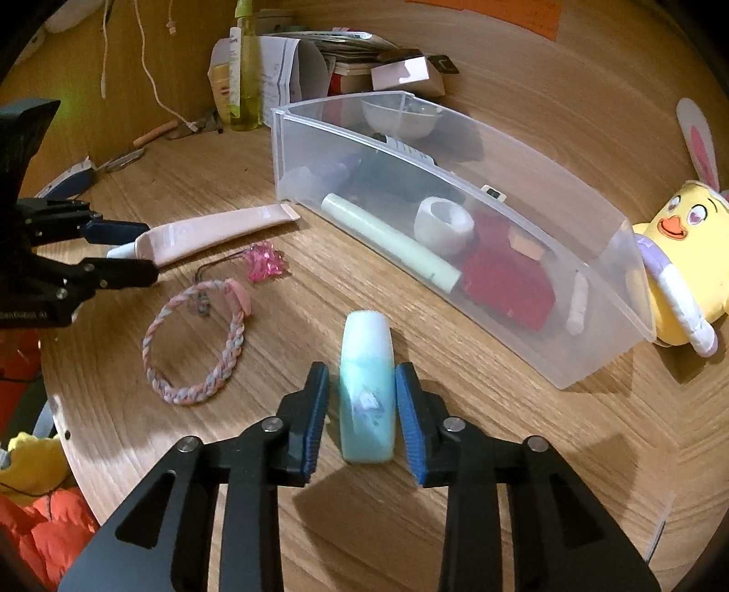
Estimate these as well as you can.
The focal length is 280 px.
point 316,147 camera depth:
153 millimetres
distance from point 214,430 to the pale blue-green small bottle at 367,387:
73 millimetres
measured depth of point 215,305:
146 millimetres
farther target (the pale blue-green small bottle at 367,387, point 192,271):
point 192,271
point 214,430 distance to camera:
106 millimetres
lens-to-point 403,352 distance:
144 millimetres
